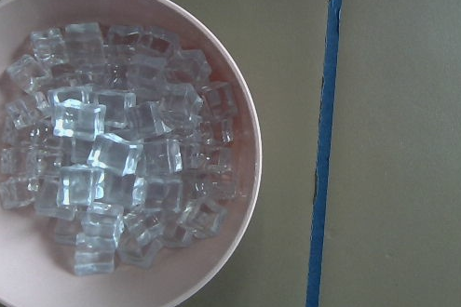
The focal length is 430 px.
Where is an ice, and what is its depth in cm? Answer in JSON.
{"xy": [77, 119], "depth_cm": 27.8}
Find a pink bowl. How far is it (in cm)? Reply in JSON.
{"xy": [25, 274], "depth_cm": 27.4}
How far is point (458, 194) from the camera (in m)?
0.338
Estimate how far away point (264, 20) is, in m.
0.337
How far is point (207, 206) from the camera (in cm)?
29.2
